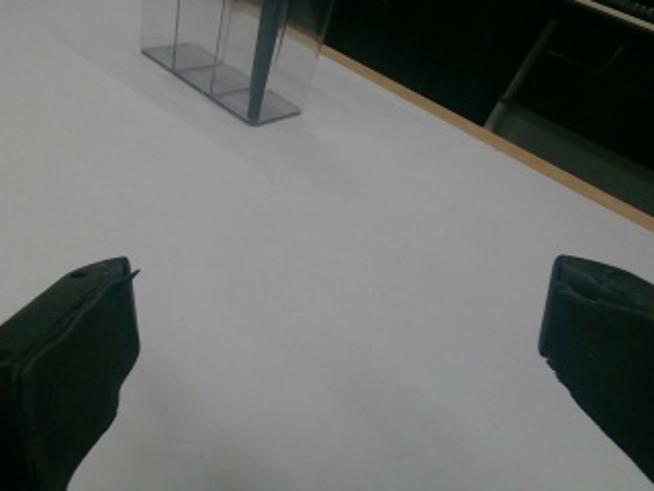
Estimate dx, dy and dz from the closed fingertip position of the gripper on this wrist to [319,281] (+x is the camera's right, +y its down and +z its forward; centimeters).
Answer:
(-0.5, 1.1, 10.2)

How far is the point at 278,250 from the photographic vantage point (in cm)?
22.2

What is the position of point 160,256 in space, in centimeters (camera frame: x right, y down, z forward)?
(-7.4, 0.5, 19.2)

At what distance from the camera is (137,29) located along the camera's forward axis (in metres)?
0.37

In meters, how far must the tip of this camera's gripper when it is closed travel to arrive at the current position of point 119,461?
0.09

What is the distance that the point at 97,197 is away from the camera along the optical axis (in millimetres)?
206

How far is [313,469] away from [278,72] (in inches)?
9.29

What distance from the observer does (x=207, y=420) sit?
0.15 meters

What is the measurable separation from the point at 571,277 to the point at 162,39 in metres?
0.33

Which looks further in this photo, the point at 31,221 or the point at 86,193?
the point at 86,193

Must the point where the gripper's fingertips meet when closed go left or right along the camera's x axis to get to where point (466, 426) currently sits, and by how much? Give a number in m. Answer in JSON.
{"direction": "right", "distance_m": 0.054}

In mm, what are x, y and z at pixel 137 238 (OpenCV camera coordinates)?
(-86, -3, 196)

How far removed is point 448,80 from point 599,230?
1.65 meters

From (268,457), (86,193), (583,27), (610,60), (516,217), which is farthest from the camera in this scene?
(610,60)

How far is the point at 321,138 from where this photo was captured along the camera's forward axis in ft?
1.06

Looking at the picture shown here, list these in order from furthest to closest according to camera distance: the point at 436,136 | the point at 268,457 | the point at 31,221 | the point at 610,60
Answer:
the point at 610,60, the point at 436,136, the point at 31,221, the point at 268,457

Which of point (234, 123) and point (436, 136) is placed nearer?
point (234, 123)

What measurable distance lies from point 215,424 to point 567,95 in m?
1.77

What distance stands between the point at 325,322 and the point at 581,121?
5.621 ft

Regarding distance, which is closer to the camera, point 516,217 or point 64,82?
point 64,82

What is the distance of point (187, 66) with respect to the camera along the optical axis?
1.030ft

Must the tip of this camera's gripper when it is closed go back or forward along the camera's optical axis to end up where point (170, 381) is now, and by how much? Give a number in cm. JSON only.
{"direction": "forward", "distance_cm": 4.0}

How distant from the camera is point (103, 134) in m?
0.24

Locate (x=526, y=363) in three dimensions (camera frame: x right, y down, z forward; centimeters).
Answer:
(9.6, 5.7, 22.0)

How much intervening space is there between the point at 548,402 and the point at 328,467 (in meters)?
0.11

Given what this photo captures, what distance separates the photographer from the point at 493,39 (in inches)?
63.95

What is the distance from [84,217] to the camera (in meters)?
0.19
